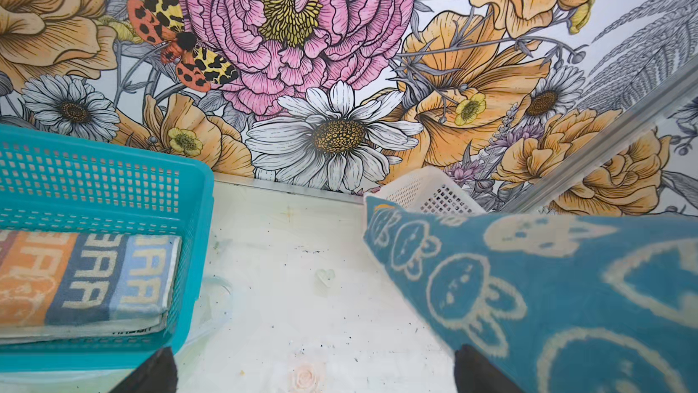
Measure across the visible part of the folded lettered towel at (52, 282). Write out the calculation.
True size ~ 12.9 cm
Opposite edges: (52, 232), (52, 339)
Size in the image = 339 - 232 = 107 px
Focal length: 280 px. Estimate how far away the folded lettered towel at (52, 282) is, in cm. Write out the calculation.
Distance from the camera = focal length * true size / size in the image = 280 * 12.9 / 107 = 33.8 cm
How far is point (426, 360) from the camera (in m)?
0.48
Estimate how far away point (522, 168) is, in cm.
68.3
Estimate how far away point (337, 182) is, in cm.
65.4
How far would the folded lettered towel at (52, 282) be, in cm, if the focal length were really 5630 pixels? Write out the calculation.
Distance from the camera = focal length * true size / size in the image = 5630 * 12.9 / 107 = 678.8 cm
